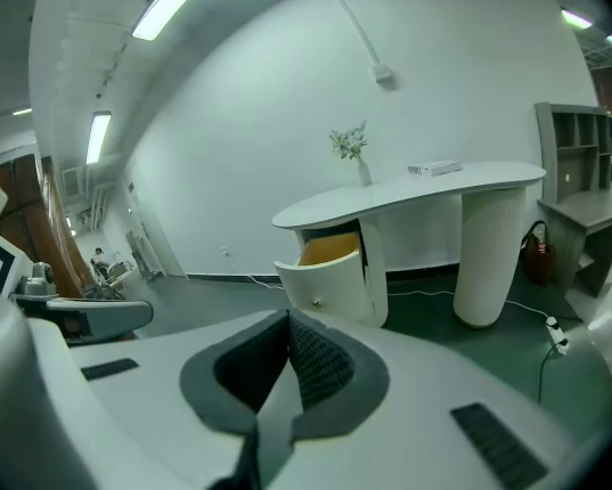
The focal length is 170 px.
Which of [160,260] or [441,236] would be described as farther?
[160,260]

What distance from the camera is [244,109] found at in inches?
38.72

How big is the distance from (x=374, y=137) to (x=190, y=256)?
99.38 inches

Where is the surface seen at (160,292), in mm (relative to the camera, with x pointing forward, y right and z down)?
(2235, -2350, 838)

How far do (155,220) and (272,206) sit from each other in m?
2.31

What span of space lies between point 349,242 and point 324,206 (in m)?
0.18

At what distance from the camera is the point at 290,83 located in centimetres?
81.9

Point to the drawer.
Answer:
(334,274)

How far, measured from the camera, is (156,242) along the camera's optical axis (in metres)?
2.47

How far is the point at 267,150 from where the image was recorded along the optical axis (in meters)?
1.09

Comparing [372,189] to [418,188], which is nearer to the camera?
[418,188]

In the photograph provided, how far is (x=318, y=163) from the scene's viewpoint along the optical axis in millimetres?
1028

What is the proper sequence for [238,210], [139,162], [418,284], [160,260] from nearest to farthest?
[418,284]
[238,210]
[139,162]
[160,260]

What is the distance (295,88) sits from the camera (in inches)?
32.60

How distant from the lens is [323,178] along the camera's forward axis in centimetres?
106.6

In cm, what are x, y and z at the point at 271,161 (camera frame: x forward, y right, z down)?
(111.8, -23.8, -59.5)

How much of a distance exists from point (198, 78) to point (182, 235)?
1.86 meters

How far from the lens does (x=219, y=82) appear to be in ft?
3.00
